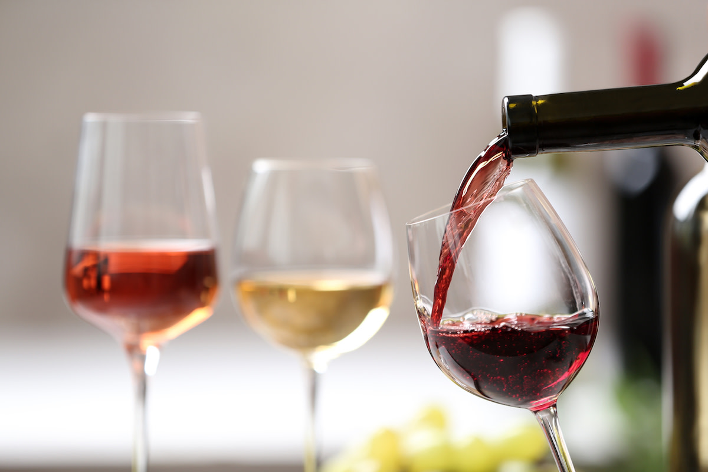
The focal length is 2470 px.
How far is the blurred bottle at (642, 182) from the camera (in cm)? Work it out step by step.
Opposite edges: (628, 33), (655, 380)
Actual size ≈ 29.5 cm
Apparent size = √((655 − 628)² + (380 − 33)²) = 348 px
Distance = focal length × actual size / apparent size = 2470 × 29.5 / 348 = 209.4 cm
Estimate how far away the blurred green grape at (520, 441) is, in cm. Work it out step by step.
Opposite edges: (498, 447), (548, 447)
Actual size ≈ 3.2 cm
Apparent size = 548 − 498 = 50 px
Distance = focal length × actual size / apparent size = 2470 × 3.2 / 50 = 158.1 cm
